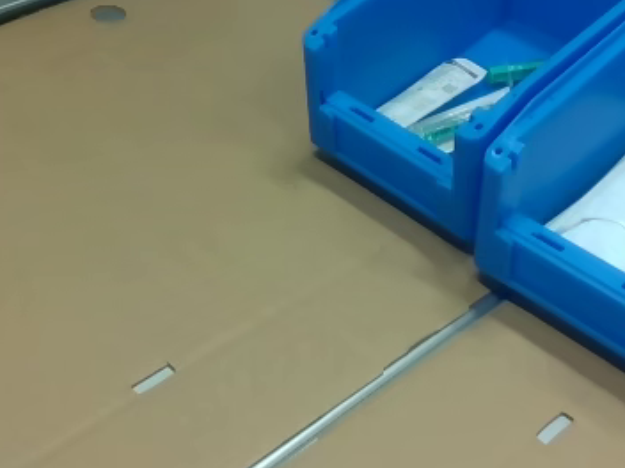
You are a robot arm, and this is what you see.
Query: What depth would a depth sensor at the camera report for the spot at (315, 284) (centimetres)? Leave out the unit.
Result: 68.5
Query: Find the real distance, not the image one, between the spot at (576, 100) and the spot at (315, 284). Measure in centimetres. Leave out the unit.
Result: 19.3
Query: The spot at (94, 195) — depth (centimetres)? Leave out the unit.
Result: 73.4
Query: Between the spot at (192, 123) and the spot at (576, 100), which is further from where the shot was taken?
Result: spot at (192, 123)
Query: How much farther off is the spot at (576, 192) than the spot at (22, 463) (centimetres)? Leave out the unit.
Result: 16.8
